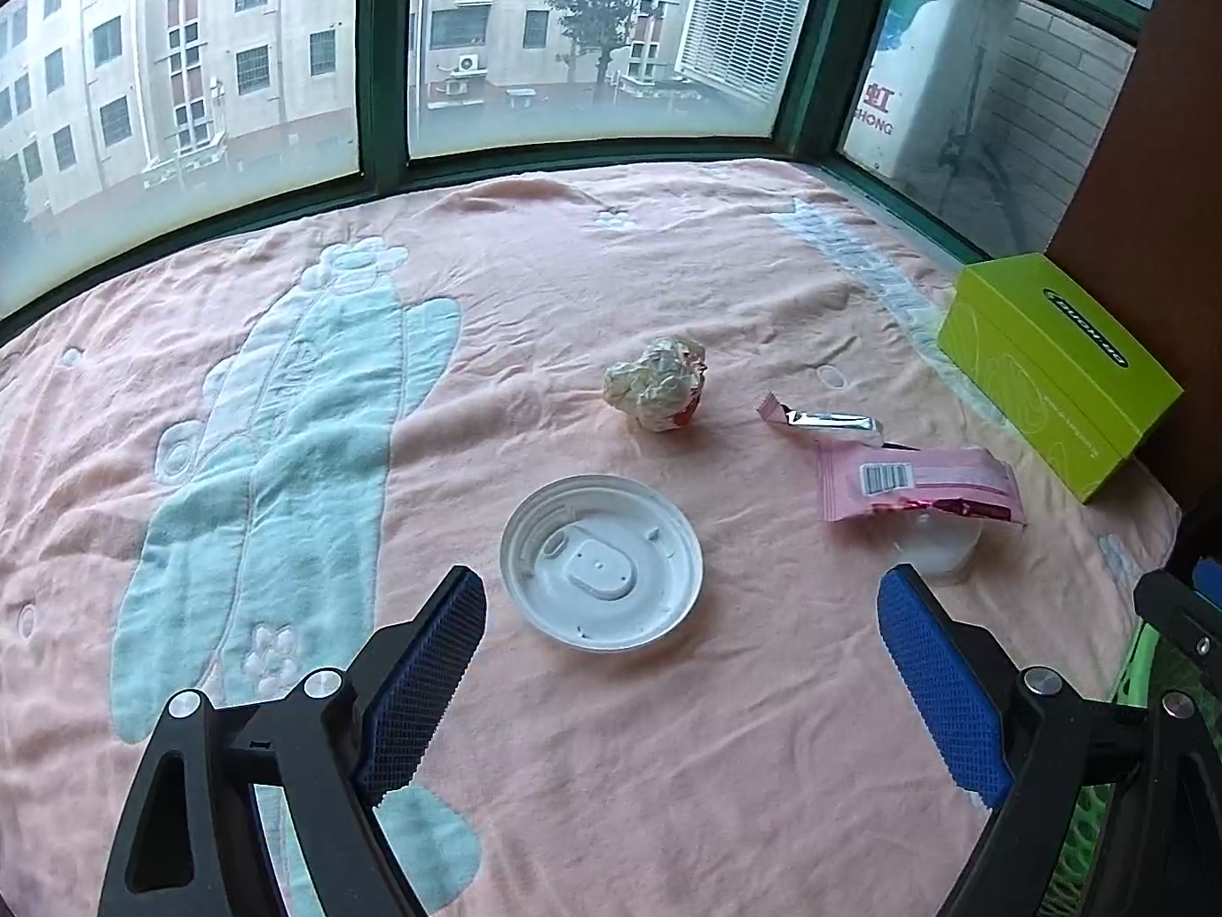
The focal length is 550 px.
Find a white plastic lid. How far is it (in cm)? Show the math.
Location: (602, 564)
Edge pixels: (500, 563), (701, 563)
Apparent size = 701 - 500 = 201 px
True size: about 9.6 cm
Distance from the camera = focal length * true size / apparent size = 550 * 9.6 / 201 = 26.3 cm
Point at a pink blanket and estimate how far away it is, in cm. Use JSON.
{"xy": [735, 796], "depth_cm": 19.3}
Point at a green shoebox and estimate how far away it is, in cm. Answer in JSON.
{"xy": [1026, 331], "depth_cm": 36.8}
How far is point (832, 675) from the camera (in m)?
0.239
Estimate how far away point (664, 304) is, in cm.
42.8
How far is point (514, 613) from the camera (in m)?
0.238
